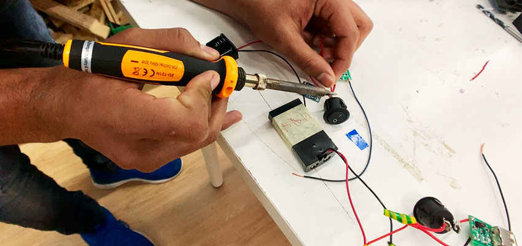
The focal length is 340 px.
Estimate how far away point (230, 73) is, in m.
0.266
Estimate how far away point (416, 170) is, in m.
0.301
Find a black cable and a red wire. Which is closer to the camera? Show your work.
Black cable: pixel (370, 144), depth ≈ 30.9 cm
Red wire: pixel (323, 56), depth ≈ 36.8 cm
Compare the depths: 30.9 < 36.8
Answer: black cable
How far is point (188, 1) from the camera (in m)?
0.391
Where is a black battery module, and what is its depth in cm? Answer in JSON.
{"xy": [302, 134], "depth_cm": 29.9}
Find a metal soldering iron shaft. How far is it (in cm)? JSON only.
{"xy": [285, 86], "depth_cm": 30.5}
